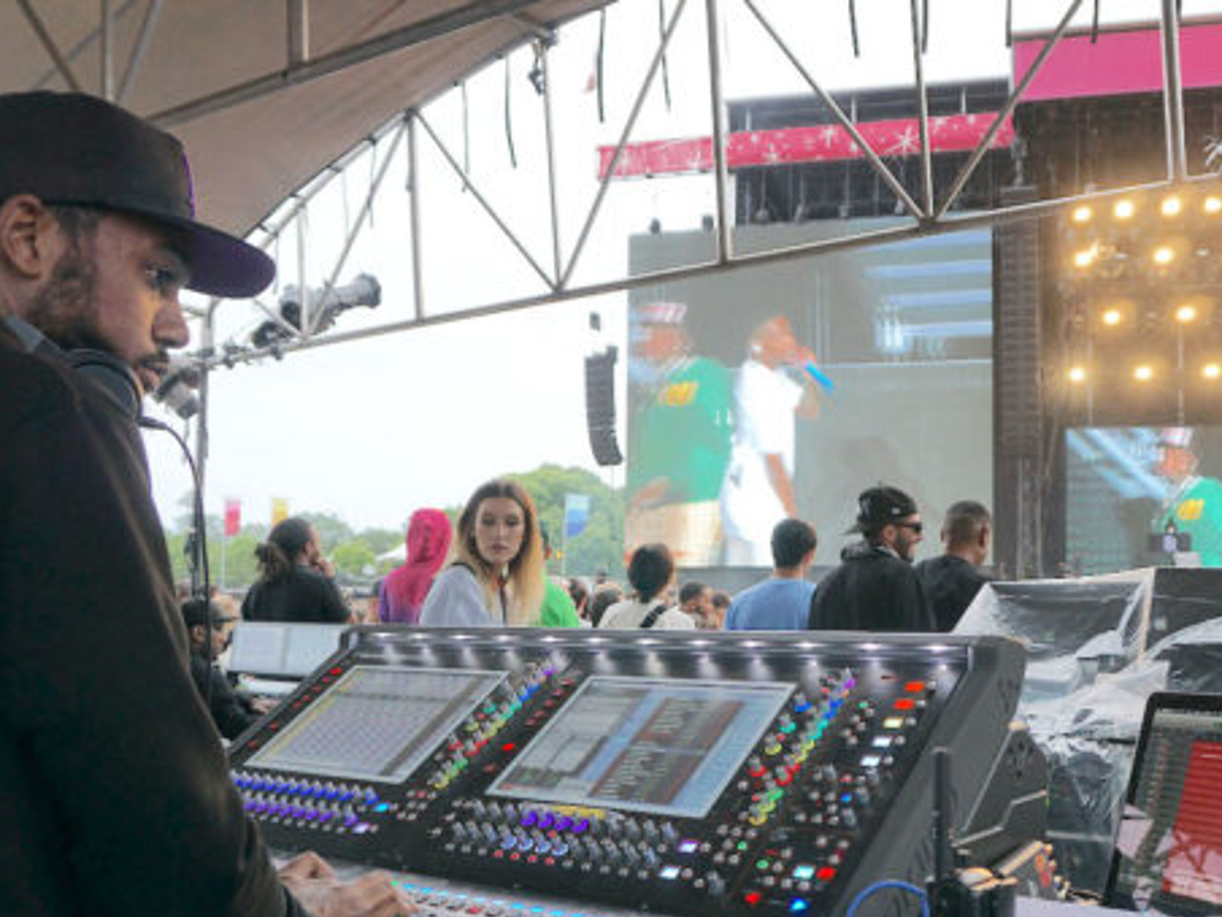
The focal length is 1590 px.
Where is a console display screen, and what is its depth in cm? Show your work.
Location: (644, 745)
Opposite edges: (487, 791), (790, 696)
Apparent size = √((790 - 487)² + (791 - 696)²) = 318 px
Real size ≈ 31.4 cm
Distance from the camera = focal length × real size / apparent size = 1590 × 31.4 / 318 = 157.0 cm
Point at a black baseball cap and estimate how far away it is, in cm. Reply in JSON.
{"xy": [82, 174], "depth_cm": 120.5}
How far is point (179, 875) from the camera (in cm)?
109.4
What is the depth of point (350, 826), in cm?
164.0
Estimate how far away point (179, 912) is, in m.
1.10
